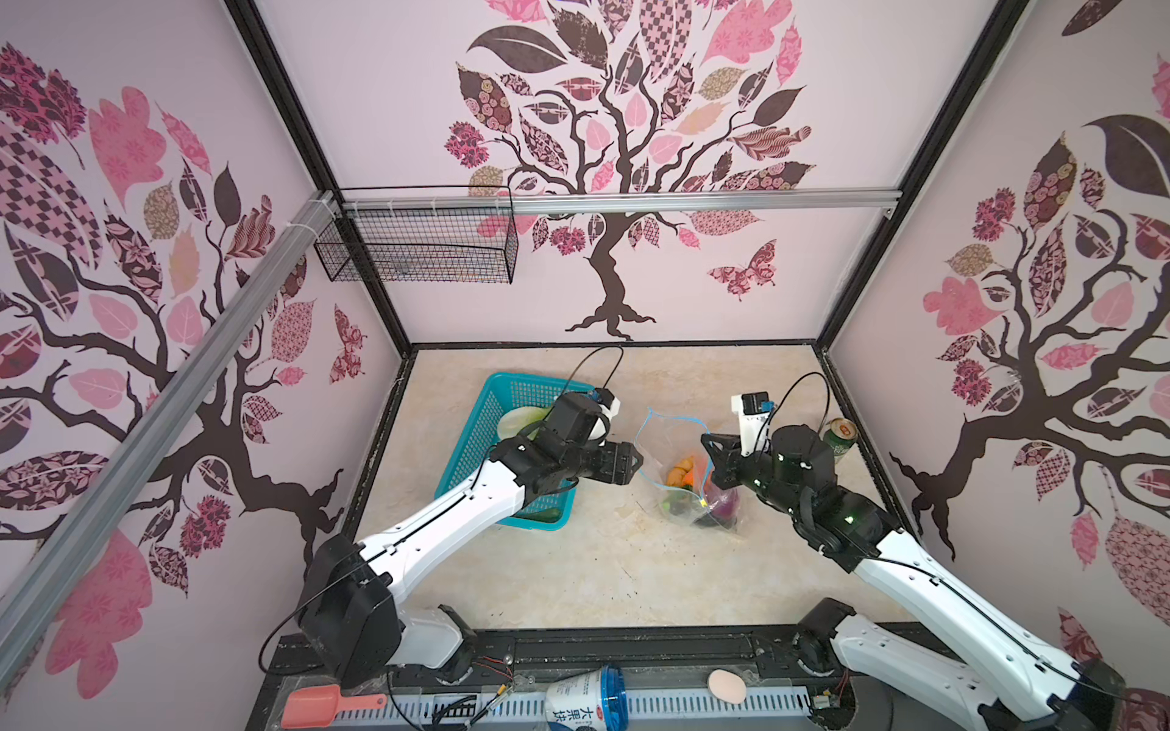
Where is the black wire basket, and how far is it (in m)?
(378, 234), 0.965 m
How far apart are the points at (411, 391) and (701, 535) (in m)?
0.79
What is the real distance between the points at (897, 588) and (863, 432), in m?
0.72
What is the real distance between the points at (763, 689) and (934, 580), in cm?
40.3
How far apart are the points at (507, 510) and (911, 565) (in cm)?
45.7
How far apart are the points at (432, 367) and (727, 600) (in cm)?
91.5
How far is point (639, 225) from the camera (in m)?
1.02
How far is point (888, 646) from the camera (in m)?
0.58
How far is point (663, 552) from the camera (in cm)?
87.8
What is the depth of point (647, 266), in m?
1.11
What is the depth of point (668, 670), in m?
0.75
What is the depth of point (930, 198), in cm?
89.6
